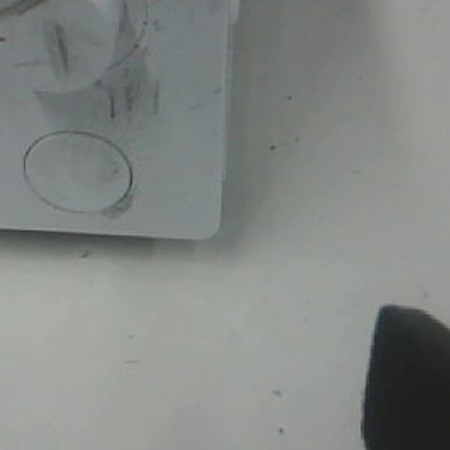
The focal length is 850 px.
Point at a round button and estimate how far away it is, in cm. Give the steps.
Location: (76, 172)
Edges: (26, 172), (131, 172)
Size in the image = 131 - 26 = 105 px
True size ≈ 3.5 cm
Distance from the camera = focal length · true size / size in the image = 850 · 3.5 / 105 = 28.3 cm
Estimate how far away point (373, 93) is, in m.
0.392
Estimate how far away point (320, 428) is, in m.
0.258
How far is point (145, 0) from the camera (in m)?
0.236
